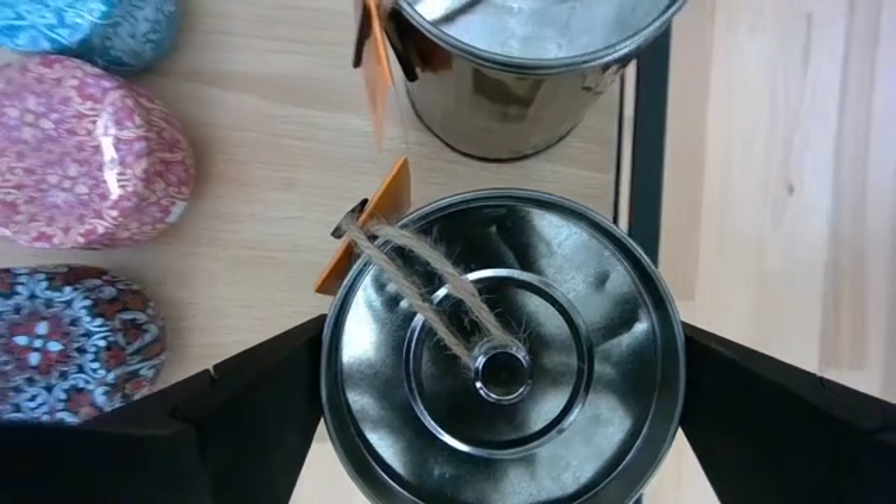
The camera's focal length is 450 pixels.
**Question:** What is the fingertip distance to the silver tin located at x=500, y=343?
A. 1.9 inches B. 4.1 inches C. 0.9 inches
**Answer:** C. 0.9 inches

